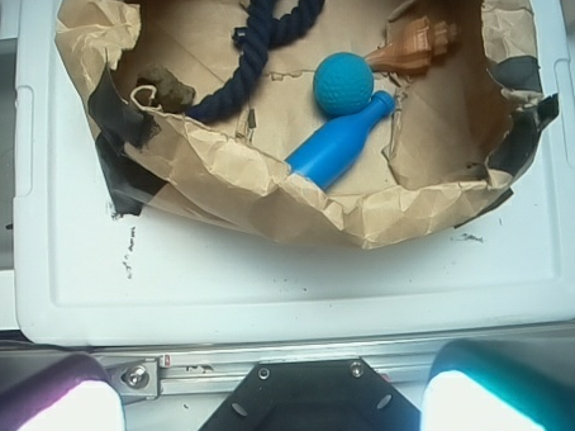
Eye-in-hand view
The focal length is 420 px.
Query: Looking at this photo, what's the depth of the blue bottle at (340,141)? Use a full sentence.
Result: The blue bottle at (340,141) lies at roughly 28.4 centimeters from the camera.
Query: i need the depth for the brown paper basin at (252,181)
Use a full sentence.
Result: From the viewpoint of this photo, the brown paper basin at (252,181) is 18.5 centimeters away.
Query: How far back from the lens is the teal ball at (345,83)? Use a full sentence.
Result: The picture puts the teal ball at (345,83) at a depth of 28.2 centimeters.
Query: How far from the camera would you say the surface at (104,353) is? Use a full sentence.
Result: The camera is separated from the surface at (104,353) by 28.1 centimeters.
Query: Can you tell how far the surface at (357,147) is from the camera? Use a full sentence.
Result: The depth at the surface at (357,147) is 29.0 centimeters.
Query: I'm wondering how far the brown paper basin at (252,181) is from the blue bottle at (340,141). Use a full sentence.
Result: The vector from the blue bottle at (340,141) to the brown paper basin at (252,181) has a length of 11.6 centimeters.
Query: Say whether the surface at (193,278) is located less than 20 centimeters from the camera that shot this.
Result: no
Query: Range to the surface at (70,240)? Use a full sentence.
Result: The surface at (70,240) is at a depth of 28.4 centimeters.
